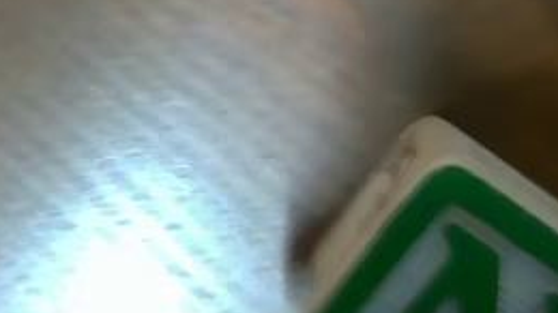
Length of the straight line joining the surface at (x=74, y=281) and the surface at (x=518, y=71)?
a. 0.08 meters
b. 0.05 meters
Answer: a. 0.08 meters
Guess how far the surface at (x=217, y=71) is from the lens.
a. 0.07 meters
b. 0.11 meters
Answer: b. 0.11 meters
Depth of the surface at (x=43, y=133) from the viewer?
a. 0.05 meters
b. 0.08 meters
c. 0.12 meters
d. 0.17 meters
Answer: c. 0.12 meters
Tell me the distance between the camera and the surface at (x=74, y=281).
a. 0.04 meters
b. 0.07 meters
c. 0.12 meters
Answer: c. 0.12 meters
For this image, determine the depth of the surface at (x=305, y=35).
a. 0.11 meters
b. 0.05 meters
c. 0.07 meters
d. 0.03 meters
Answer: a. 0.11 meters
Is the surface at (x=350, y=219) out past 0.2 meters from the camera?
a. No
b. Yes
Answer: a. No
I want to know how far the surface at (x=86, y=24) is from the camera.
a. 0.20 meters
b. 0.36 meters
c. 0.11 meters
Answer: c. 0.11 meters
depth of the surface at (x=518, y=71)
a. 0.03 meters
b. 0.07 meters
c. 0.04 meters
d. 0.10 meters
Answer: d. 0.10 meters
